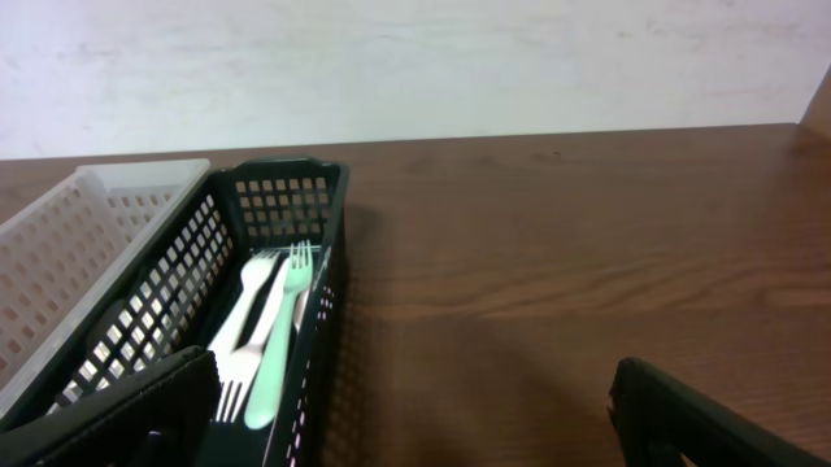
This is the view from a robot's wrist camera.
- How far is the black basket at pixel [264, 205] laterally from where the fingertips are? (in mm) Number only. Count right as positive.
= -129
- How much further along its pointing direction must the tool tip go to reach the level of the white basket at pixel [73, 239]? (in mm) Number only.
= 235
- Tell me how much farther the gripper must advance to line up with the black basket at pixel [264, 205]. (in mm) Number only.
= 266
- Relative to my fingertips, how far to the side is the white basket at pixel [73, 239]? (in mm) Number only. Count right as positive.
= -279
